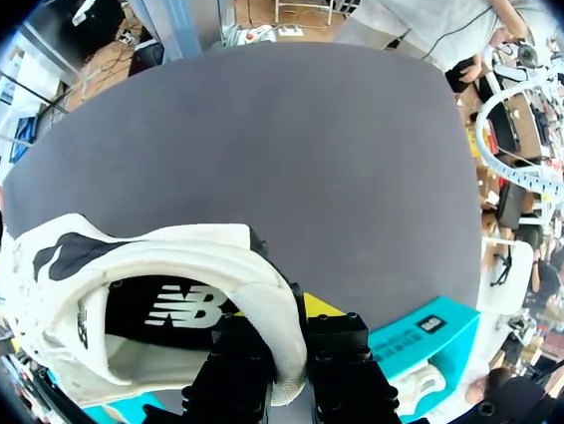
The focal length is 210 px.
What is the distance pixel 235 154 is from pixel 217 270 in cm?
28.6

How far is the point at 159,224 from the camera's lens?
0.32 m

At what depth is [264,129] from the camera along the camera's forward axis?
0.34 metres

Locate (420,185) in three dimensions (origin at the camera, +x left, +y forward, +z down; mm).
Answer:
(-295, 380, -59)

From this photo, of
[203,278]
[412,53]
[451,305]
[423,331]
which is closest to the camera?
[203,278]

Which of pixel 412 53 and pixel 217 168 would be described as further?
pixel 412 53

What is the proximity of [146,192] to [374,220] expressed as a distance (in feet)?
1.35

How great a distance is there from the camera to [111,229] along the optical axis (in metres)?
0.30

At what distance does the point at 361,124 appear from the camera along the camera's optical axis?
0.36 meters

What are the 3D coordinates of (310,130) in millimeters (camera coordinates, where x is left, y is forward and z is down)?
(-49, 349, -144)

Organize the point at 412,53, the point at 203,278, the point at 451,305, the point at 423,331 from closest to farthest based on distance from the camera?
the point at 203,278
the point at 423,331
the point at 451,305
the point at 412,53

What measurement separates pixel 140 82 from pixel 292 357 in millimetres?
506

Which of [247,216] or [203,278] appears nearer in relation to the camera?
[203,278]

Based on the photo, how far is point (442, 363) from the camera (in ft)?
1.13

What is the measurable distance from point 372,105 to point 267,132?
22.7cm

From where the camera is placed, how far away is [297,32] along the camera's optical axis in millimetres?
1111

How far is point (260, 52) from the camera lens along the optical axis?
33.7 cm

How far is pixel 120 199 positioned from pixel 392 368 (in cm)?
56.1

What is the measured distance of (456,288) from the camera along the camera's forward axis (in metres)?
0.40

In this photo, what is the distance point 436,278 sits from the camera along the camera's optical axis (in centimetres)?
39.0

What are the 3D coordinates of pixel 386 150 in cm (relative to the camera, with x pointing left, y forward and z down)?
(-20.5, 36.9, -12.3)

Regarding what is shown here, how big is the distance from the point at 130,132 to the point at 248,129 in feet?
0.78
